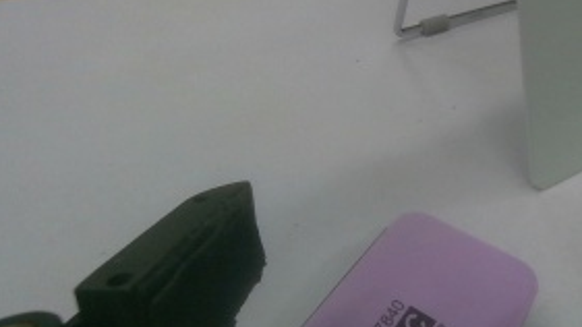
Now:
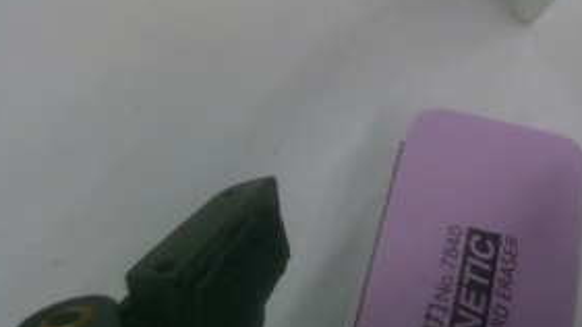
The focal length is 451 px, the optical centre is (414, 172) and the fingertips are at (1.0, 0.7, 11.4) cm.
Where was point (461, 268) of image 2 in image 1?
out of view
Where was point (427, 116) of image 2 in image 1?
[411, 217]
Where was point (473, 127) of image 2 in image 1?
[446, 233]
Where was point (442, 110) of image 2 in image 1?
[426, 216]
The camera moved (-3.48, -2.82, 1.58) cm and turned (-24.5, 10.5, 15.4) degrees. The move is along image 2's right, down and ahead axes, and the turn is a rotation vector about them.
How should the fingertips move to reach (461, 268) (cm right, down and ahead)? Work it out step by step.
Same point in image 1: out of view, so can't triangulate
Depth by eye ≈ 10.6 cm
Right of the camera = (x − centre x) × depth / focal length = (461 − 414) × 10.6 / 451 = 1.1 cm
Down from the camera = (y − centre y) × depth / focal length = (268 − 172) × 10.6 / 451 = 2.3 cm
Offset = (right, down, depth) − fingertips = (1.1, 2.3, 10.6) − (1.0, 0.7, 11.4) = (0.1, 1.6, -0.8) cm
Is that point where the fingertips would close? maybe
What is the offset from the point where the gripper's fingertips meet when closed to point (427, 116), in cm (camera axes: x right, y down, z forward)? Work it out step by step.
Same point in image 1: (411, 217)
Lens distortion: small
Without the rotation = (411, 217) rotated by (24.5, -10.5, -15.4) degrees = (310, 30)
Parallax in x = 310 − 427 = -117 px
Pixels from centre = 310 − 414 = -104 px
Depth = (focal length × move right − pixels from centre × move ahead) / parallax = (451 × (-3.48) − (-104) × 1.58) / (-117) = (-1569.48 − (-164.32)) / (-117) = -1405.16 / (-117) = 12.0 cm
Right of the camera = (x − centre x) × depth / focal length = (427 − 414) × 12.0 / 451 = 0.3 cm
Down from the camera = (y − centre y) × depth / focal length = (116 − 172) × 12.0 / 451 = -1.5 cm
Offset = (right, down, depth) − fingertips = (0.3, -1.5, 12.0) − (1.0, 0.7, 11.4) = (-0.7, -2.2, 0.6) cm
Is that point where the fingertips would close? no
